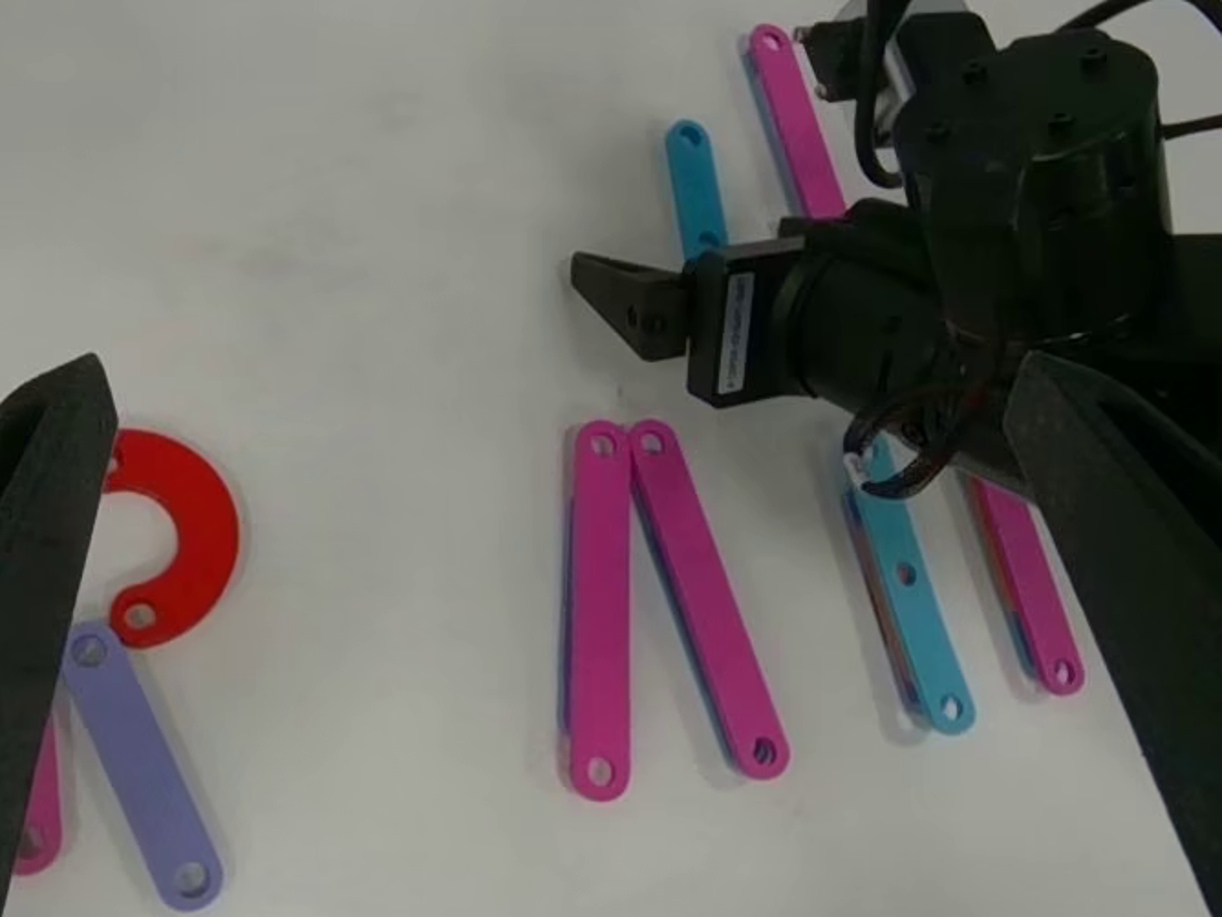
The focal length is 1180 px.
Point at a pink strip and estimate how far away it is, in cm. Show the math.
Location: (659, 462)
Edge pixels: (643, 421), (767, 777)
Size in the image = √((767 - 643)² + (777 - 421)²) = 377 px
Physical size ≈ 13.0 cm
Distance = focal length × physical size / size in the image = 1180 × 13.0 / 377 = 40.7 cm
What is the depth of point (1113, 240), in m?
0.28
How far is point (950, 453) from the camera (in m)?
0.34
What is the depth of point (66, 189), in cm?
40.0
